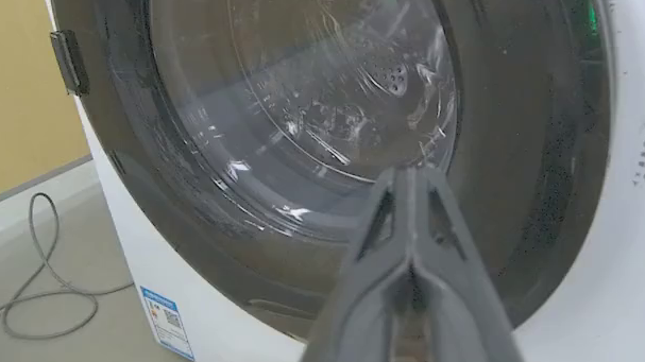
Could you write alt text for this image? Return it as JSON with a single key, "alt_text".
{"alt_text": "A gray gripper in front of the round, shiny door of a white front-loading washing machine, with a gray cable on the floor to the left."}

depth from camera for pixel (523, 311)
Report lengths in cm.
34.6 cm

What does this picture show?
It shows a gray gripper reaching toward the round, dark-rimmed door of a white front-loading washing machine, with a loose cable lying on the floor beside it.

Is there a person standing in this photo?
No, nobody is visible.

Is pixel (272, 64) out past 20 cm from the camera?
yep

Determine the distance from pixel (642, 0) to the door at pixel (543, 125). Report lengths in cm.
8.4 cm

